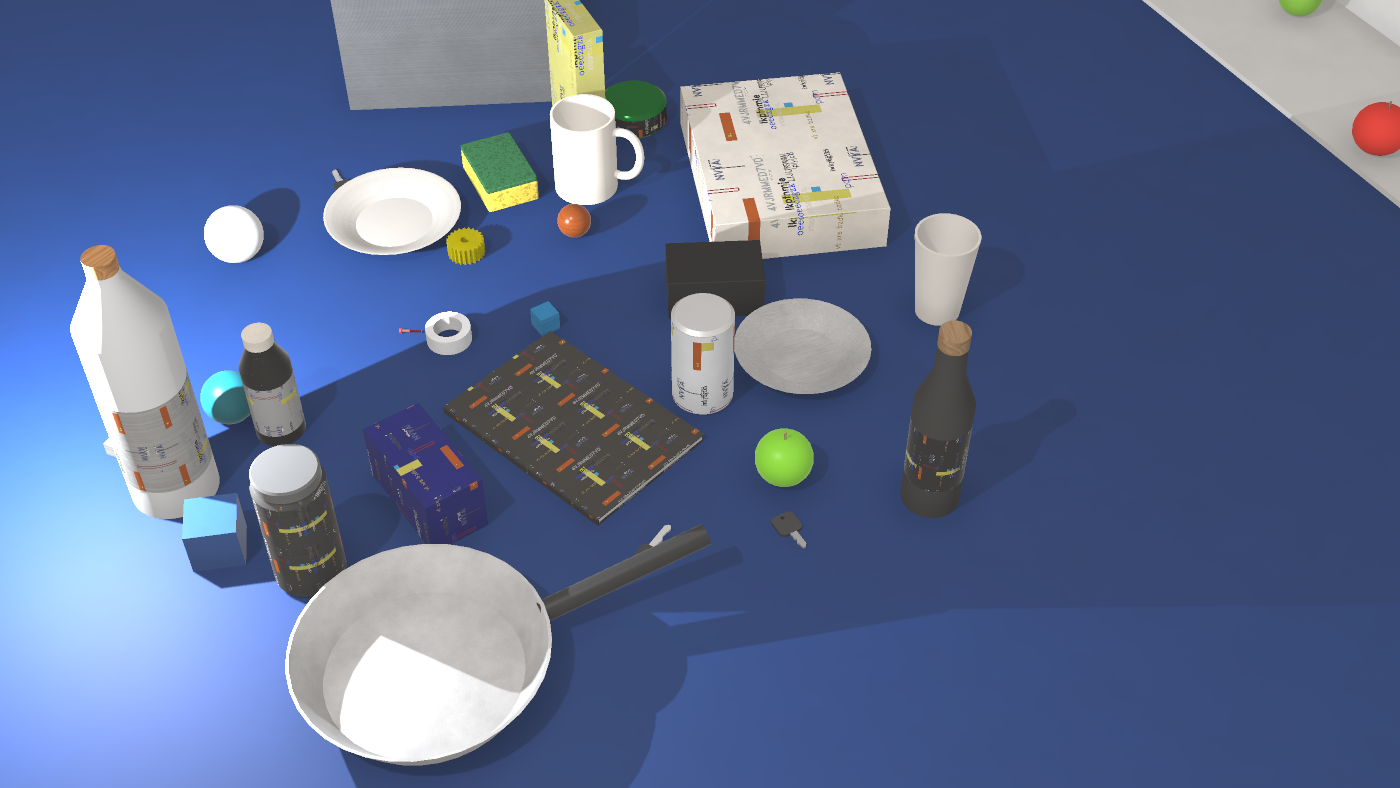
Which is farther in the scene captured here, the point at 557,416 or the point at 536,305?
the point at 536,305

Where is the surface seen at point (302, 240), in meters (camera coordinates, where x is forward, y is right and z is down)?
(1.965, -0.471, -0.182)

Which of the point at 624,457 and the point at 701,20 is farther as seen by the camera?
the point at 701,20

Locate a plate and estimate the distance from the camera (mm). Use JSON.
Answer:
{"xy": [392, 211], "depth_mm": 1997}

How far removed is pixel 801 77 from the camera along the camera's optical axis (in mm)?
2098

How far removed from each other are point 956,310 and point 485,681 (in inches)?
27.05

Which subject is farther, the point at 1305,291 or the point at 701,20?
the point at 701,20

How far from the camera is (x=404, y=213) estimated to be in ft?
6.543

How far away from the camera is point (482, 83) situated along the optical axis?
2132 millimetres

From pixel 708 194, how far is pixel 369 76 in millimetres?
496

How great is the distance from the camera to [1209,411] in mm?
1775

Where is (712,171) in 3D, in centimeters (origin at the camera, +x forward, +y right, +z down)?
(196.4, 1.5, -26.4)

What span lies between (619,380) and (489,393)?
0.140m

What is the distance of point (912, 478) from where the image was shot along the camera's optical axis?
164.4 cm

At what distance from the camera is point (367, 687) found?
1.521 meters

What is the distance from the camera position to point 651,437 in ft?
5.685

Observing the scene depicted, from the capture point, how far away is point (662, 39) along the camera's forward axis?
2.261 m

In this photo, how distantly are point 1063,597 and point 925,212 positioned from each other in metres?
0.586
